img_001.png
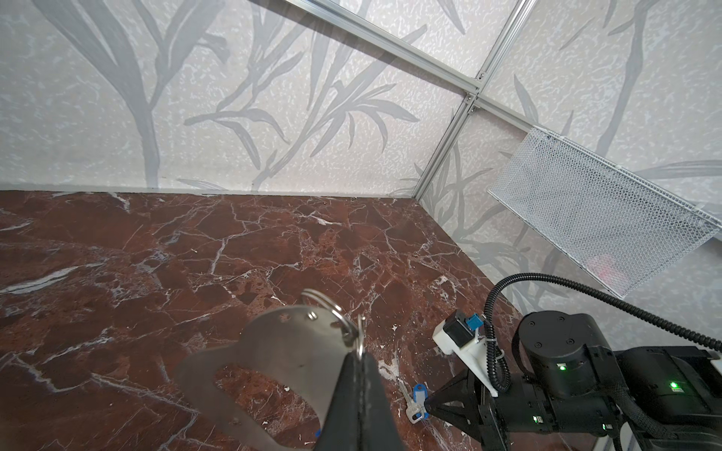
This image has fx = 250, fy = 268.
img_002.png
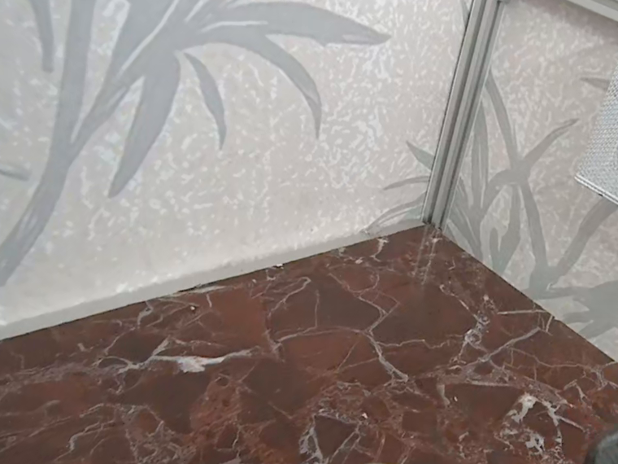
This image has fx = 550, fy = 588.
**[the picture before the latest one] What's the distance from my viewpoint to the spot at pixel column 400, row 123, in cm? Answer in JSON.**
{"result_cm": 76.3}

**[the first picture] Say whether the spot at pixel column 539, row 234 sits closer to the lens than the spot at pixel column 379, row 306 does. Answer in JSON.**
{"result": false}

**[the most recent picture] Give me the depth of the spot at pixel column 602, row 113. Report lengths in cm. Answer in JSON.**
{"result_cm": 61.7}

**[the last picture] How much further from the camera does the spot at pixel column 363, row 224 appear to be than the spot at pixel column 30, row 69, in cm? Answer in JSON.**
{"result_cm": 29.8}

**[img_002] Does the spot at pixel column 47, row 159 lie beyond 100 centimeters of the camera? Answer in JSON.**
{"result": false}

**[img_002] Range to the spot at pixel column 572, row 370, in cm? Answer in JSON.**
{"result_cm": 61.0}

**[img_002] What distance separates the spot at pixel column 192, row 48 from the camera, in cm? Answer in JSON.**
{"result_cm": 61.0}

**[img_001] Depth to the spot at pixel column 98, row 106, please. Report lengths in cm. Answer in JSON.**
{"result_cm": 42.0}

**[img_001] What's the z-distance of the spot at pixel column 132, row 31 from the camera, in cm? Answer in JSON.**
{"result_cm": 38.9}

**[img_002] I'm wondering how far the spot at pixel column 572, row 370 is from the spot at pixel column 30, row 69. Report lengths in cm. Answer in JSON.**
{"result_cm": 59.2}

